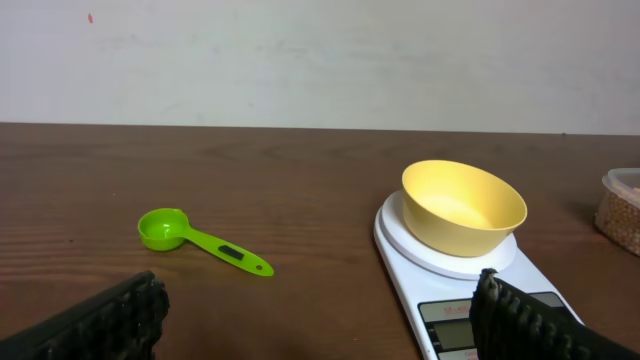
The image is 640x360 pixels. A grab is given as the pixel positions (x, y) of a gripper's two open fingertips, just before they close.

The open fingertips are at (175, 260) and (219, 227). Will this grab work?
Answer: Yes

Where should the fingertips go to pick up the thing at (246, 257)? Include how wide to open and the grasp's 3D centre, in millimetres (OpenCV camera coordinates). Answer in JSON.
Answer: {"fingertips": [[197, 262], [215, 235]], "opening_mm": 41, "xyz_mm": [-116, 68, 325]}

